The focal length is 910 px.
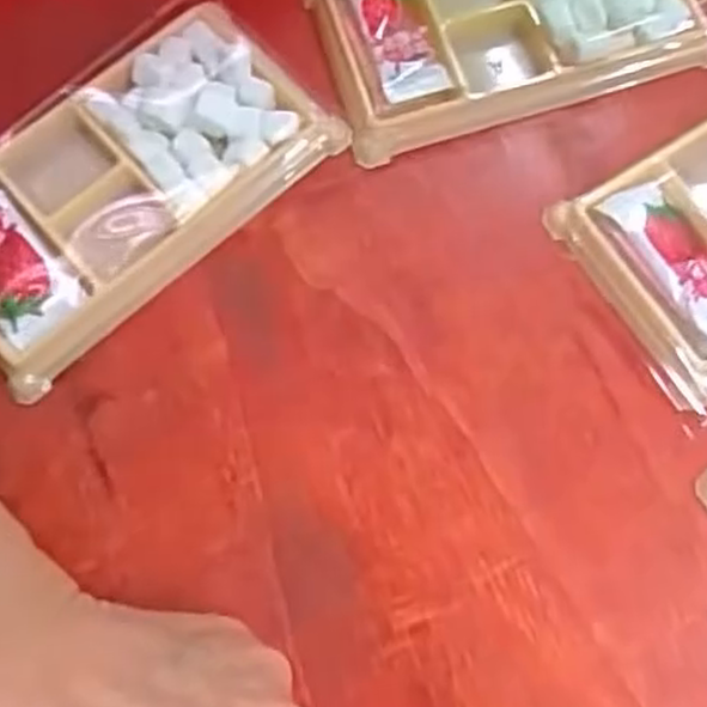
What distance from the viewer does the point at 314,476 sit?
28.6 cm

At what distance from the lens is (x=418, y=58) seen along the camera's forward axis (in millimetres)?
306

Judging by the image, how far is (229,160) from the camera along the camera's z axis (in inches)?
12.17

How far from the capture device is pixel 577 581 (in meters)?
0.267

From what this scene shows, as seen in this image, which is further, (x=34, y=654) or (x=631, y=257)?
(x=631, y=257)

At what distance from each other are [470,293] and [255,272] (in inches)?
2.84

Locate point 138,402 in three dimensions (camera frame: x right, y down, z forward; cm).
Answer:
(-6.7, 1.5, 30.0)

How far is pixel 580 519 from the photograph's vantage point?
0.272 metres

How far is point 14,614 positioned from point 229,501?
8.5 centimetres

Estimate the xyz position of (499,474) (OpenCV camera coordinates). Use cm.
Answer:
(4.5, 3.7, 27.9)

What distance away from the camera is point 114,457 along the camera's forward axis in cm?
29.4

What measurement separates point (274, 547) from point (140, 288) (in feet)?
0.310

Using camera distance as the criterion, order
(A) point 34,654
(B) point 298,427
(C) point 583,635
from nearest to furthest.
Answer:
(A) point 34,654, (C) point 583,635, (B) point 298,427

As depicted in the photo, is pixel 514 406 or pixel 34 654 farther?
pixel 514 406

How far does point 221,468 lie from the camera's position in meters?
0.289

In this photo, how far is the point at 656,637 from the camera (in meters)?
0.262

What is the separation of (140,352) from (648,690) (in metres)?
0.185

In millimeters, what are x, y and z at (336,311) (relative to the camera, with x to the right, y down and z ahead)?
(-5, -14, 298)

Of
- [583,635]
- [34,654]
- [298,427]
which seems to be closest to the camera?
[34,654]

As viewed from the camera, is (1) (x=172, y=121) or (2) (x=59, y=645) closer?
(2) (x=59, y=645)

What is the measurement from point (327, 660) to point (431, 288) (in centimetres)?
11.6

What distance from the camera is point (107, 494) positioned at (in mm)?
292

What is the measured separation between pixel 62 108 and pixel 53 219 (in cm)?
3.9
